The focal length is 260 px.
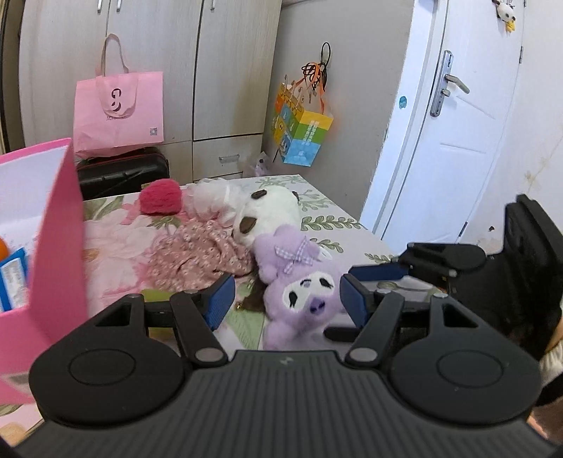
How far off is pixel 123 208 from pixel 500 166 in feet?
5.324

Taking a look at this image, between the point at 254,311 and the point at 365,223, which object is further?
the point at 365,223

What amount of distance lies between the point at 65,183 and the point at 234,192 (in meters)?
0.210

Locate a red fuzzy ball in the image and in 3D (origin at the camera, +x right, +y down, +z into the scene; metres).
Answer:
(160,196), at (-0.164, -0.028, 0.321)

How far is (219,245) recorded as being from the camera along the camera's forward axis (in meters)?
0.247

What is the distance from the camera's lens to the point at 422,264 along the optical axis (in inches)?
8.43

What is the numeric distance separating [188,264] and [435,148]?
0.855m

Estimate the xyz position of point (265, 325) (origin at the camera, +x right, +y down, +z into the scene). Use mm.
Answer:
(-16, 97, 222)

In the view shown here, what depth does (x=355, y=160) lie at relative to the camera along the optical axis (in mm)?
764

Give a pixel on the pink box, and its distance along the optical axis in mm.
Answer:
[59, 229], 162 mm

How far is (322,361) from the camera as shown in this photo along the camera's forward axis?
0.193 feet

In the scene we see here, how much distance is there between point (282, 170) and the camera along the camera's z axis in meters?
1.124

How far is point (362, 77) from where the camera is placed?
2.186 feet

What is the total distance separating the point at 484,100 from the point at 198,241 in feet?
3.783

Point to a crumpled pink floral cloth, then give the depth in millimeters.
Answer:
(197, 257), 247 millimeters

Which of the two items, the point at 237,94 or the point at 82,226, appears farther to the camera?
the point at 237,94

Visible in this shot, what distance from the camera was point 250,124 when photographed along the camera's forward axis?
114.4 centimetres

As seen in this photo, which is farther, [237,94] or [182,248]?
[237,94]

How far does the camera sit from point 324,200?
0.443 m

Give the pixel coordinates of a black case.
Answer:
[123, 173]

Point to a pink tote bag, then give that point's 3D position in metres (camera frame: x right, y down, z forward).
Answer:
(119, 109), at (-0.530, -0.347, 0.672)

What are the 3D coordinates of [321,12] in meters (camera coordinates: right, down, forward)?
(0.136, -0.750, 0.740)
